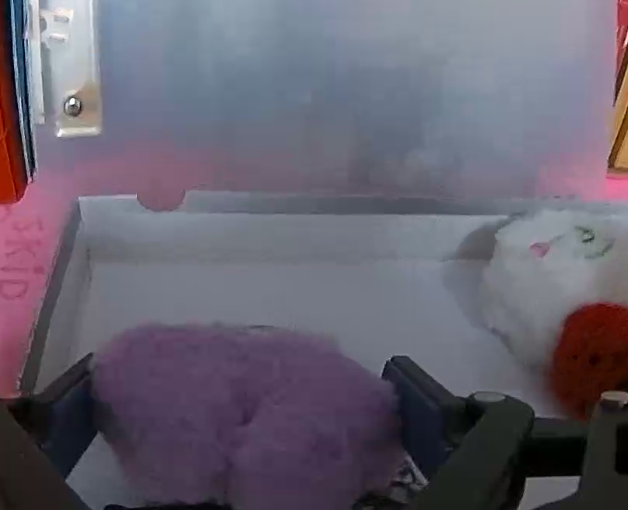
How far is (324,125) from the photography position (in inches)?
10.64

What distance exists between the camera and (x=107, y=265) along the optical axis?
237 mm

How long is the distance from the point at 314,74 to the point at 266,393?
17.7cm

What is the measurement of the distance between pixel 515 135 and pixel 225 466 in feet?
0.825

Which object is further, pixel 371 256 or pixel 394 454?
pixel 371 256

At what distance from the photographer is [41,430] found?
0.321 ft

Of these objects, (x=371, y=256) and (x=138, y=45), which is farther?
(x=371, y=256)

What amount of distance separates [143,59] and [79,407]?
163 mm

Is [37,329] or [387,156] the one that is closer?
[37,329]

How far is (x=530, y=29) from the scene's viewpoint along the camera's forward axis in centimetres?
28.2

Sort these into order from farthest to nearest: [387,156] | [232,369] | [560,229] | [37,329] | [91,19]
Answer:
[387,156], [560,229], [91,19], [37,329], [232,369]

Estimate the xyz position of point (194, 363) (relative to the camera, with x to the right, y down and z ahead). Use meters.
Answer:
(-0.026, 0.024, 0.124)

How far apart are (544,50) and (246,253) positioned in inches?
7.71

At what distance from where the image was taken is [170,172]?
0.813 ft

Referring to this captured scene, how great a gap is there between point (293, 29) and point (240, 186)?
0.076 metres

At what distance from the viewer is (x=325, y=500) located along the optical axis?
11.6cm

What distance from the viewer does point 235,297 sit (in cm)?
23.1

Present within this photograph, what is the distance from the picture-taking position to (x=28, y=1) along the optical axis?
0.659 feet

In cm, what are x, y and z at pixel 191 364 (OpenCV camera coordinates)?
(-2.6, 2.4, 12.4)

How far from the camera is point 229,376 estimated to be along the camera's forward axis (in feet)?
0.403

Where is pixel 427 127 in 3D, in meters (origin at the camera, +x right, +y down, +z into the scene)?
(0.059, -0.064, 0.288)

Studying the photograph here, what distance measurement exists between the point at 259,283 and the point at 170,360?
0.115m

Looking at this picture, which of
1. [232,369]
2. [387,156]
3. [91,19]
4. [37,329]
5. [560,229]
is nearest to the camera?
[232,369]
